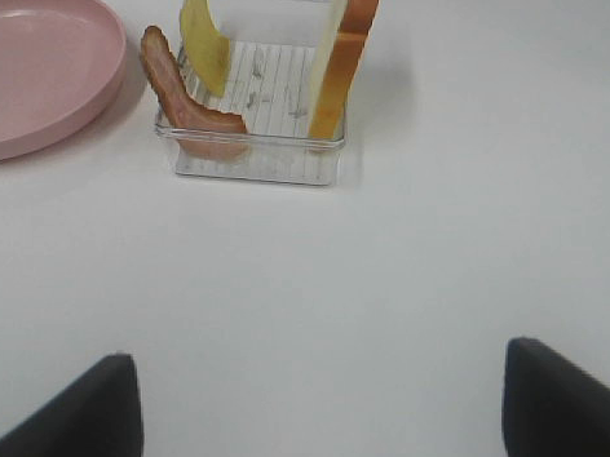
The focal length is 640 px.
1. Tell me: pixel (552, 138) or pixel (234, 362), which is nearer the camera?
pixel (234, 362)
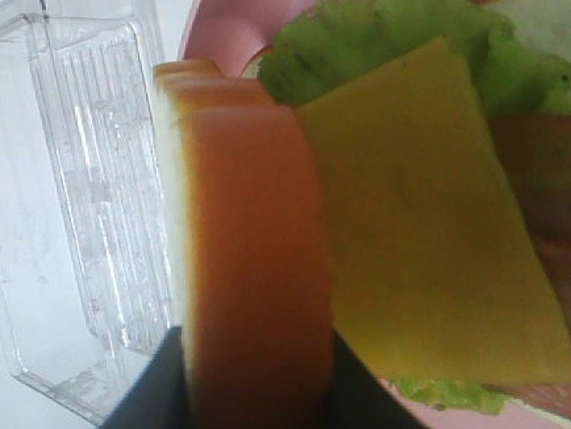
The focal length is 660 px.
2. Tell me: pixel (442, 99) or pixel (279, 225), which is nearer the camera?
pixel (279, 225)
